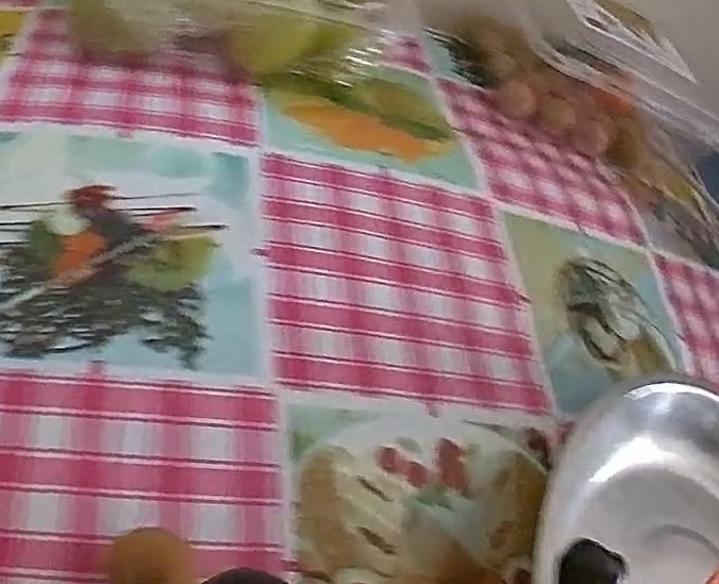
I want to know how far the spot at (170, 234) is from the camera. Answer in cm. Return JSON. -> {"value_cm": 25.0}
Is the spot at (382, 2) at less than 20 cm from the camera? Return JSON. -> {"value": false}
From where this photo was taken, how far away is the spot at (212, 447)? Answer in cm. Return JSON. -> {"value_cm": 20.2}
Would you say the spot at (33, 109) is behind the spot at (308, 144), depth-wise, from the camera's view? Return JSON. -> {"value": false}
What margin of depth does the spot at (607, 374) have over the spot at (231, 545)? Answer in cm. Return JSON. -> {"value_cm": 11.9}
